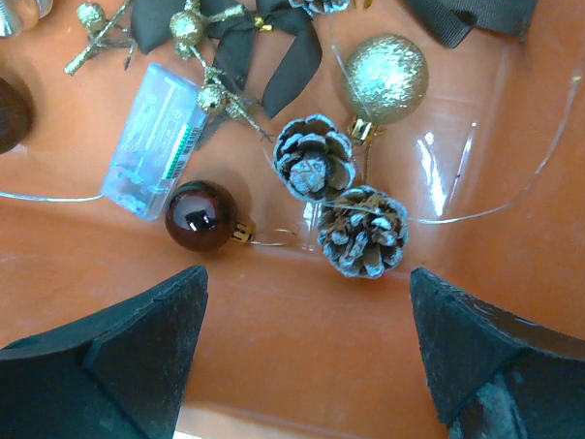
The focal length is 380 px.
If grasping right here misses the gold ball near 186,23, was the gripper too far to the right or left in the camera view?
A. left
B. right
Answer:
B
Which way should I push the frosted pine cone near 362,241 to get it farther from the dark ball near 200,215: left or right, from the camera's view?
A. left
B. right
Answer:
B
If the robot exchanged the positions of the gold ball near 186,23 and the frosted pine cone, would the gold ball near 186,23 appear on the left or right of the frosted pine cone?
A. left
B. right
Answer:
B
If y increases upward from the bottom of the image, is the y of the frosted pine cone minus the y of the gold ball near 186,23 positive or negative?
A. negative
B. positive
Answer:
A
